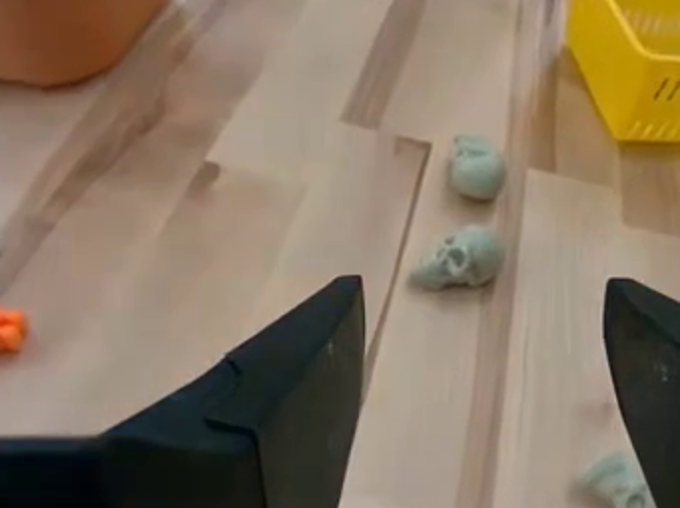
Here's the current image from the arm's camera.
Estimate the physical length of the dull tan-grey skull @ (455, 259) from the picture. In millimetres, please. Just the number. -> 30
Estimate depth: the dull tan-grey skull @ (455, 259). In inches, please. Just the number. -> 9.1
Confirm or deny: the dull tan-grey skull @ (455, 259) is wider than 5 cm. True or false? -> false
